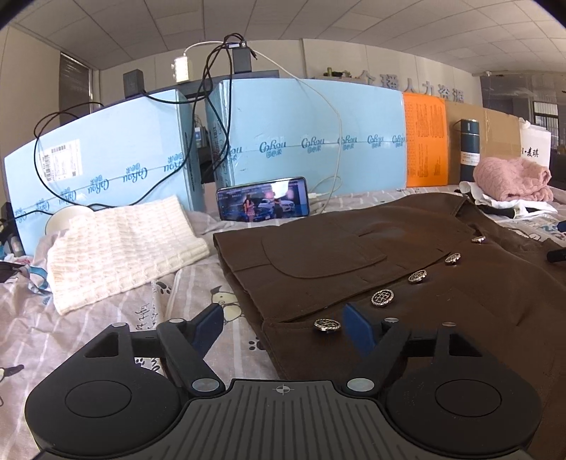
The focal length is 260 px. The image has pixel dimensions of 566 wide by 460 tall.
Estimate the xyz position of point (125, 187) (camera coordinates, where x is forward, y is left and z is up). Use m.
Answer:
(0.412, 0.292, 0.103)

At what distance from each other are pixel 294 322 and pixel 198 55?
14.175 ft

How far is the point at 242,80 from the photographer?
0.395m

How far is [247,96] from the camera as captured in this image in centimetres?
40.8

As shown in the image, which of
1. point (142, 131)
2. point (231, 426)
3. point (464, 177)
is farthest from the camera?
point (464, 177)

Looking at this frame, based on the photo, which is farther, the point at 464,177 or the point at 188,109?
the point at 464,177

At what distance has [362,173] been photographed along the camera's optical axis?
1.834 ft

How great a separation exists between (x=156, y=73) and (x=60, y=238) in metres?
4.094

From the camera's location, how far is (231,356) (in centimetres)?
18.0

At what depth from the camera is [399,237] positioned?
1.064ft

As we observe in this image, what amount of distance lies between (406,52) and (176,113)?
5.212 m

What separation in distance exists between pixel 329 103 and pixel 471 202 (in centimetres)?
33.3

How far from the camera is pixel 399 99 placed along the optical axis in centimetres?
54.9

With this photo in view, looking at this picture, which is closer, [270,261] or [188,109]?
[270,261]

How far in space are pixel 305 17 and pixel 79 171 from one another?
11.743ft

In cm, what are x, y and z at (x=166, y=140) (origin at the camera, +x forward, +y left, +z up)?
(39.9, 20.5, 17.8)

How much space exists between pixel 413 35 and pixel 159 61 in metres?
3.917

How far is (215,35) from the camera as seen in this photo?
2785 mm

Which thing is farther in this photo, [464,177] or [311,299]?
[464,177]

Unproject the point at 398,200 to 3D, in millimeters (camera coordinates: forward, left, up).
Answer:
(438, -203, 76)

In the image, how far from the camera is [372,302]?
0.206m

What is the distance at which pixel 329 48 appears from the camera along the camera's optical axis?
3.407 m

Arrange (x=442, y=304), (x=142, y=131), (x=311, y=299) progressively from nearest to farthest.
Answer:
(x=442, y=304)
(x=311, y=299)
(x=142, y=131)
